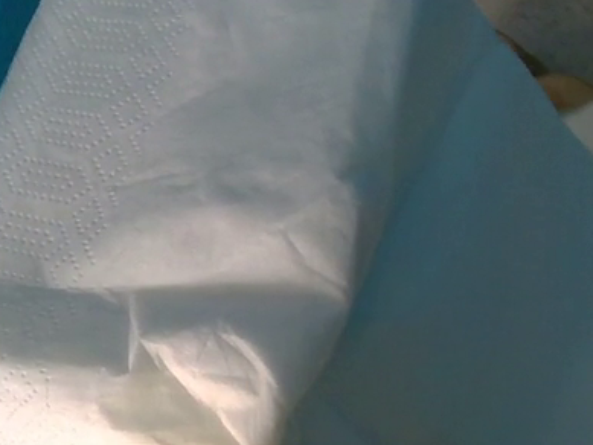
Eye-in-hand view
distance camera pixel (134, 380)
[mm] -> 94 mm
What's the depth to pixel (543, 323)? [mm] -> 141 mm
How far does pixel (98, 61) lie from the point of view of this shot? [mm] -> 128 mm
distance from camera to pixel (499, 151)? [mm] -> 137 mm
